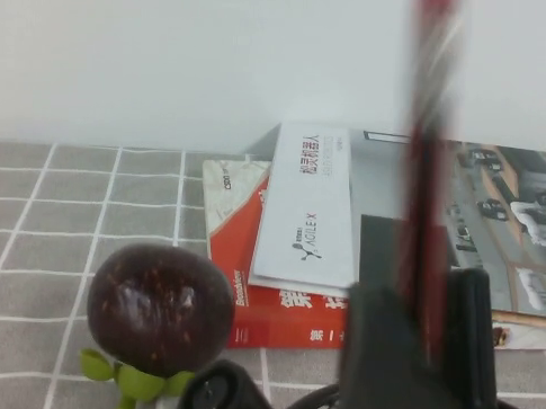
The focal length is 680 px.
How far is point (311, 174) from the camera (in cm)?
47.0
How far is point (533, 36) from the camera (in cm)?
47.4
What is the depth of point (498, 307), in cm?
35.3
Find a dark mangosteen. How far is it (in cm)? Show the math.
Pixel: (160, 307)
Edge pixels: (92, 378), (209, 261)
Apparent size = √((209 - 92)² + (378 - 261)²) = 165 px
Actual size ≈ 7.5 cm
Depth = focal length × actual size / apparent size = 680 × 7.5 / 165 = 30.9 cm
